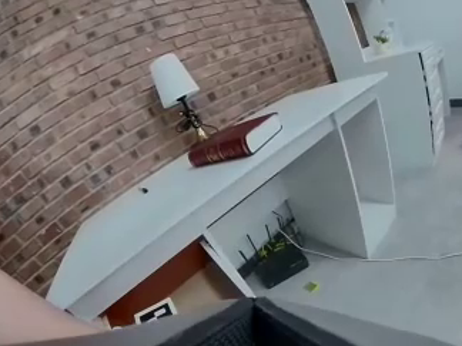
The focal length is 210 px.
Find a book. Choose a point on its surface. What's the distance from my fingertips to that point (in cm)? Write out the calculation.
Where the fingertips would meet: at (241, 293), depth ≈ 10.7 cm
Book: at (235, 138), depth ≈ 44.7 cm
Forward = object depth - fingertip depth = 44.7 - 10.7 = 34.0 cm
Right of the fingertips ≈ -3.3 cm
Down from the fingertips ≈ -16.8 cm
Total distance = sqrt(forward^2 + right^2 + down^2) = sqrt(34.0^2 + (-3.3)^2 + (-16.8)^2) = 38.1 cm
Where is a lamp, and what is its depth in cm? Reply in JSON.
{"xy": [171, 81], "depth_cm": 70.8}
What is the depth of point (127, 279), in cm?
32.5
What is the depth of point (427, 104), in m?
1.02
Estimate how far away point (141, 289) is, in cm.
44.0
